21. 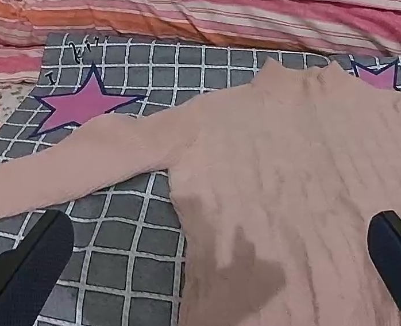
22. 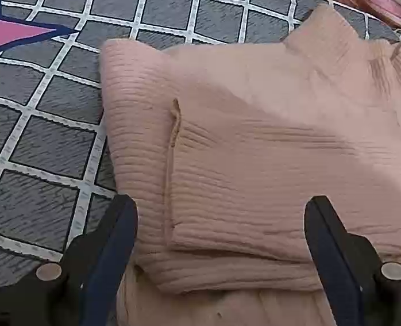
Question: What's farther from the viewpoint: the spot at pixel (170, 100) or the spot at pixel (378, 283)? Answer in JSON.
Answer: {"result": "spot at pixel (170, 100)"}

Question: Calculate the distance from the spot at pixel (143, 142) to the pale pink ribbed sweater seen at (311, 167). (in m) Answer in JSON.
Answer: {"result_m": 0.078}

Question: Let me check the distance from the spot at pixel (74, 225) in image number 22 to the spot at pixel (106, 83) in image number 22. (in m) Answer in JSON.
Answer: {"result_m": 0.073}

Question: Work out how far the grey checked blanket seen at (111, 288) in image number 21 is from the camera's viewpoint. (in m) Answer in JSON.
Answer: {"result_m": 0.296}

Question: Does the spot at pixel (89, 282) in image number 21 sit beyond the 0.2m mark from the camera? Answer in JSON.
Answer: {"result": true}

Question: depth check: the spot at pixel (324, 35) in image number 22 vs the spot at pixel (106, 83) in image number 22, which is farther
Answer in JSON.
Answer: {"result": "spot at pixel (324, 35) in image number 22"}

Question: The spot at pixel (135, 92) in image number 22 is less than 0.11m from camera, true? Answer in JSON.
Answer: {"result": false}

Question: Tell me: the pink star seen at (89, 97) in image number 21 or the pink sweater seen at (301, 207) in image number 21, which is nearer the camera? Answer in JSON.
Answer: {"result": "pink sweater"}

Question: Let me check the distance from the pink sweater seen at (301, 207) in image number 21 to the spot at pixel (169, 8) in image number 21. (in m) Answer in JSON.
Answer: {"result_m": 0.407}

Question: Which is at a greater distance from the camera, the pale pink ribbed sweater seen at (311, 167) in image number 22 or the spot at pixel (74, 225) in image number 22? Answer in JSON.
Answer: {"result": "pale pink ribbed sweater seen at (311, 167) in image number 22"}

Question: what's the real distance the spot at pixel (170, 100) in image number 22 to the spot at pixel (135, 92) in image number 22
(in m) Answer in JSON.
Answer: {"result_m": 0.017}

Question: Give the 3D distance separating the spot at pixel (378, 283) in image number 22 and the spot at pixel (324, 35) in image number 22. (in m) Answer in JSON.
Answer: {"result_m": 0.229}

